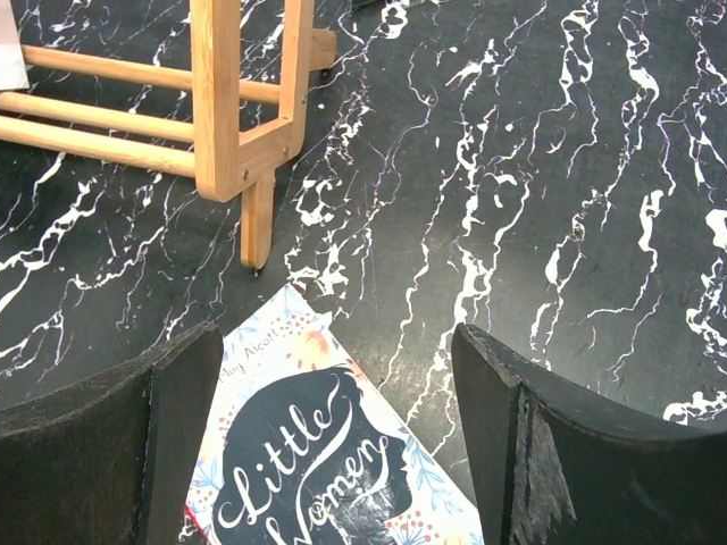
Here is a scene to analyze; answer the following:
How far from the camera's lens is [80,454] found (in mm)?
73

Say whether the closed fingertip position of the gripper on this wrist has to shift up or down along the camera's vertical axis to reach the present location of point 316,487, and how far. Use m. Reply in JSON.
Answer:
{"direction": "down", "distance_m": 0.102}

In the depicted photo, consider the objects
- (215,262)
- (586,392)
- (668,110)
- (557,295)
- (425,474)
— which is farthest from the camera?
(668,110)

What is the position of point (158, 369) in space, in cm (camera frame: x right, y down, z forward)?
(-4.3, 2.0, 10.3)

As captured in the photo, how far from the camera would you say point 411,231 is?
0.37 metres

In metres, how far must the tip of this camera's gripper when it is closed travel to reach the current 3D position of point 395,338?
0.20

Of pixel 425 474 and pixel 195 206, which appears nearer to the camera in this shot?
pixel 425 474

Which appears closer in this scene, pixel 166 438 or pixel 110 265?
pixel 166 438

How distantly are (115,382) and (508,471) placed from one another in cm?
7.9

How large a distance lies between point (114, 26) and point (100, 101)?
8.5cm

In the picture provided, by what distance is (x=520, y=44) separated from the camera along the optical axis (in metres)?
0.42

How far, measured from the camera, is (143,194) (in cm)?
39.4

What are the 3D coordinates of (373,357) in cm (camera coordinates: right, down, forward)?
(0.6, 5.9, 34.1)

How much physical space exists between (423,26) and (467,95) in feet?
0.28

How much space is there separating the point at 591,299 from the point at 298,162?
24.3cm

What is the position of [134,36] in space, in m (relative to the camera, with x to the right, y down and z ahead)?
(-0.212, -0.218, 0.451)

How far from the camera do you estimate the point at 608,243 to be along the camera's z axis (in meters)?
0.36

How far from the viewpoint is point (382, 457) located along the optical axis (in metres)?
0.27

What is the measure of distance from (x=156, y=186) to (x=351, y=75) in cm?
18.8

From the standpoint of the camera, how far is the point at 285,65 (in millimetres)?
334

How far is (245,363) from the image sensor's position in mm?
299

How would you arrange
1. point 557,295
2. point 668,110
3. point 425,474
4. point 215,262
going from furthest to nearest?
point 668,110
point 215,262
point 557,295
point 425,474

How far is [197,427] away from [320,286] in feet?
0.78

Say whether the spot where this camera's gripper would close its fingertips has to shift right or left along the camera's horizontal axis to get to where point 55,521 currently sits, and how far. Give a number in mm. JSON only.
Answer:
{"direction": "left", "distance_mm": 34}

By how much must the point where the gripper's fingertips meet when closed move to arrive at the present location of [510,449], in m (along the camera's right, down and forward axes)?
(0.038, 0.015, -0.054)

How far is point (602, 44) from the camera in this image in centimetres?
42.0
